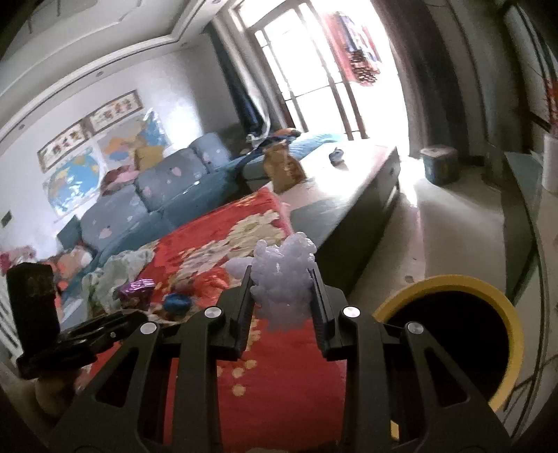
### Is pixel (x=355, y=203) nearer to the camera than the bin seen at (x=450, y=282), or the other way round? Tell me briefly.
The bin seen at (x=450, y=282), I think.

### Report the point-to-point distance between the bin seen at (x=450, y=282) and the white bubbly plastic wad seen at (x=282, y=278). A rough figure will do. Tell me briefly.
34 centimeters

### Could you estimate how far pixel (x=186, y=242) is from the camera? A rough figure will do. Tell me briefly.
I'd estimate 66 centimeters.

